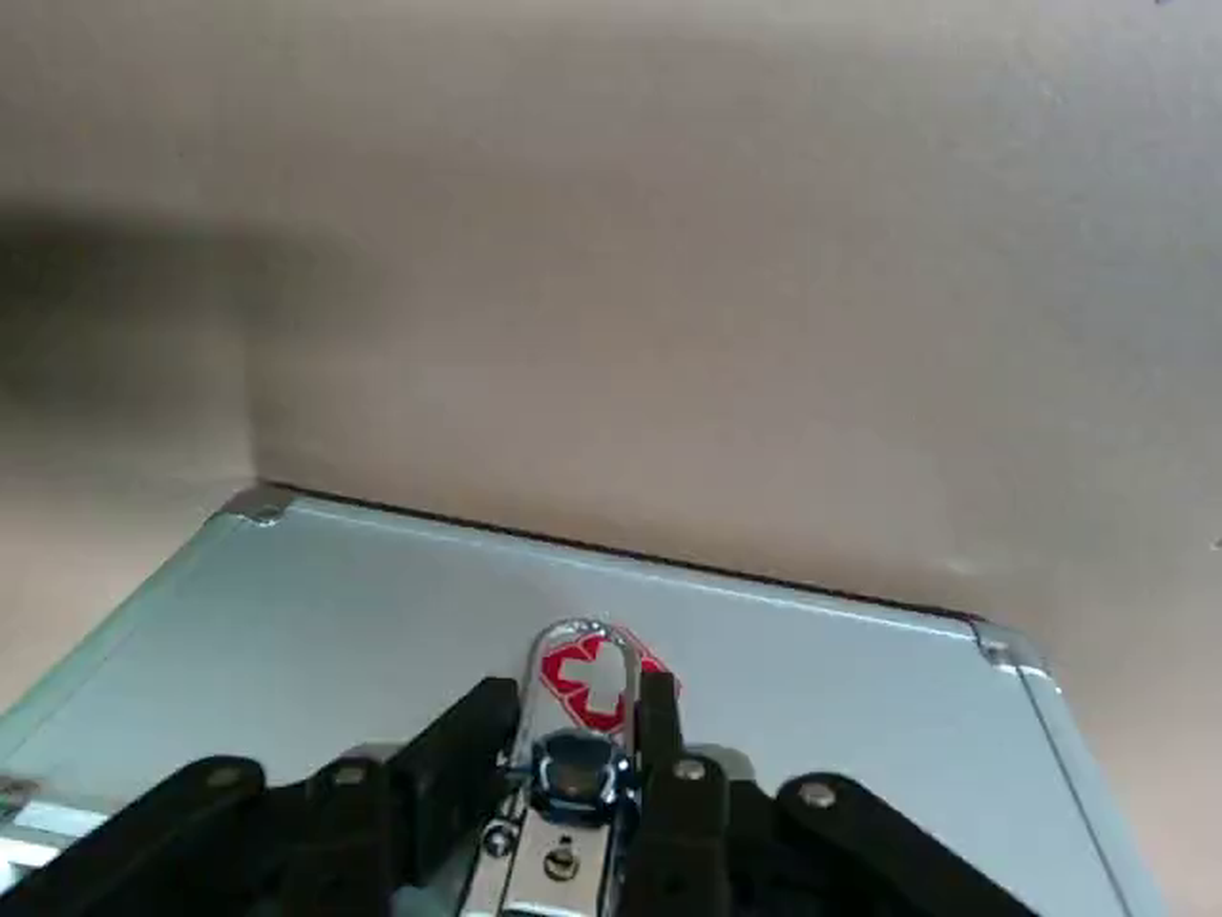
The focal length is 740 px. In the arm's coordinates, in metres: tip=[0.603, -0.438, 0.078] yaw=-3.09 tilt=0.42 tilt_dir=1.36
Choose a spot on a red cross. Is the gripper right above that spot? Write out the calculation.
Red cross: at (592, 679)
Where the gripper would land: (575, 709)
Error right in the image ≈ 0.002 m
Error up in the image ≈ -0.007 m, after correcting for the viewing angle (in raw pixels, the point is above the landing spot)
Image right, in the arm's axes = (cos(yaw), sin(yaw)) = (cos(-3.09), sin(-3.09)) = (-0.999, -0.052)
Image up, in the arm's axes = (-sin(yaw), cos(yaw)) = (0.052, -0.999)
Move = error right × image right + error up × image up = 0.002 × (-0.999, -0.052) + (-0.007) × (0.052, -0.999) = (-0.002, 0.007) m
Goal = tip + move = (0.603, -0.438) + (-0.002, 0.007) = (0.601, -0.431) m
Length of the move = √((-0.002)² + 0.007²) = 0.007 m
Lined up (within 0.02 m)? 0.007 < 0.02, so yes
